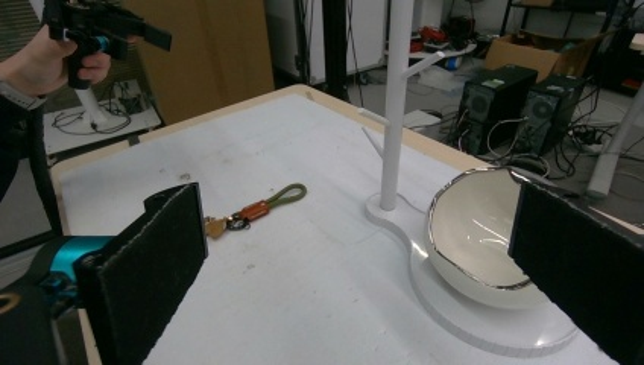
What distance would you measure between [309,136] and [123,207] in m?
0.330

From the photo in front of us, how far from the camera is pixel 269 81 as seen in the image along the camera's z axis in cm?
217.4

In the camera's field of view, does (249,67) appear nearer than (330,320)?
No

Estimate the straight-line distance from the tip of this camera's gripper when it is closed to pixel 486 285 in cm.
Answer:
21.4

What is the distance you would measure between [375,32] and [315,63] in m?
0.968

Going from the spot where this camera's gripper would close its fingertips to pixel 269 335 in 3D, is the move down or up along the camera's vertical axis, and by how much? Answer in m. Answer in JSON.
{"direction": "down", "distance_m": 0.140}

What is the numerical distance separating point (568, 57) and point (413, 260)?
2496mm

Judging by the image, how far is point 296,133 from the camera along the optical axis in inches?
25.37

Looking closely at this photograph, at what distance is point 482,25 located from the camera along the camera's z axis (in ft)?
9.823

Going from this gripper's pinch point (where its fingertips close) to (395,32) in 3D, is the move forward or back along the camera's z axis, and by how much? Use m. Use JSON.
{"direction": "forward", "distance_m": 0.198}

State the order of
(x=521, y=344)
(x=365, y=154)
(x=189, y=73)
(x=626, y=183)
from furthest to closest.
(x=189, y=73), (x=626, y=183), (x=365, y=154), (x=521, y=344)

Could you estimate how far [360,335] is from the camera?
31.0 cm

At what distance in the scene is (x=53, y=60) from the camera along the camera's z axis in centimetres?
41.1

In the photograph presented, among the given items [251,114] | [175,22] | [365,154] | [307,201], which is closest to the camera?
[307,201]

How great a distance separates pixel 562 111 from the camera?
154.4 cm

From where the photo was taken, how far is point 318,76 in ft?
6.516

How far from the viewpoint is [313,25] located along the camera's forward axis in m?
1.848

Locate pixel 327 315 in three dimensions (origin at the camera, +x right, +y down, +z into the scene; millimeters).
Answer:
(6, 133, 328)

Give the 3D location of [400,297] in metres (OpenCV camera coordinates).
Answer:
(0.081, 0.119, 0.340)

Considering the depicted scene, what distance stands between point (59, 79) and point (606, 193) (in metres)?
1.725

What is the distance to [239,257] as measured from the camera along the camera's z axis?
0.395 meters

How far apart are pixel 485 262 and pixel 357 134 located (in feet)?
1.139

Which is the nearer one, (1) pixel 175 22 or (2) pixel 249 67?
(1) pixel 175 22

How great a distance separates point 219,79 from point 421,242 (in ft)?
6.287

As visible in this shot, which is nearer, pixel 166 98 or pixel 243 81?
pixel 166 98

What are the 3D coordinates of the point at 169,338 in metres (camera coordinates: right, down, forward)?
(-0.147, 0.151, 0.316)

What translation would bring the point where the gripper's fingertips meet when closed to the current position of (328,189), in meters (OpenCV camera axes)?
(0.002, 0.004, 0.380)
